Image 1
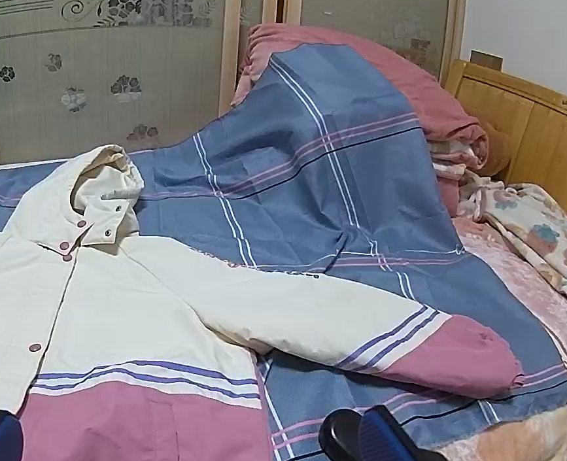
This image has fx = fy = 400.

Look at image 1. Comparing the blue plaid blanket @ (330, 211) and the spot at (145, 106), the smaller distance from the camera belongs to the blue plaid blanket @ (330, 211).
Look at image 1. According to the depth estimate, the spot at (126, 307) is 468 mm from the camera.
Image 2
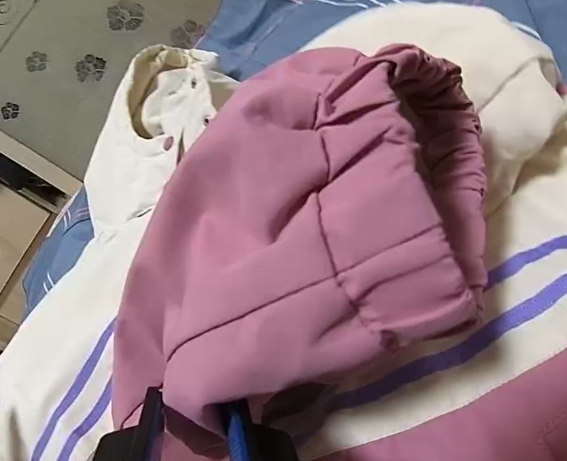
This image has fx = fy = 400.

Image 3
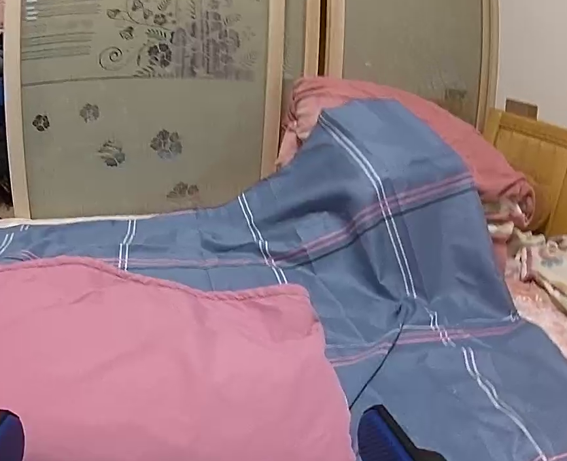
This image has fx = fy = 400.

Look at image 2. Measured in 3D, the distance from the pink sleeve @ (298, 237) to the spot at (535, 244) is 96 mm.
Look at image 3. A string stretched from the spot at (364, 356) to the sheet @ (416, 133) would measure 545 mm.
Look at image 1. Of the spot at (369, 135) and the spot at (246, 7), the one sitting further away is the spot at (246, 7).
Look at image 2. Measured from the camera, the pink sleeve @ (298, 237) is 95 mm away.
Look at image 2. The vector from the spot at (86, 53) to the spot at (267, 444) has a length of 1023 mm.
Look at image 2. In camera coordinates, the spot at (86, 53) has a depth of 849 mm.
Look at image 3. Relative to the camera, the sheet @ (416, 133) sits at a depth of 881 mm.
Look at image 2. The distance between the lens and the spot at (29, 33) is 759 mm.
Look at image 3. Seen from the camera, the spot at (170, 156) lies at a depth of 1160 mm.
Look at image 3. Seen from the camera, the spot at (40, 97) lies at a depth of 937 mm.
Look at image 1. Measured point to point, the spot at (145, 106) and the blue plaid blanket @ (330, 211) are 707 mm apart.
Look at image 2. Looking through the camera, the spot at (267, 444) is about 87 mm away.
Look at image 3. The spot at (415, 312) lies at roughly 741 mm from the camera.
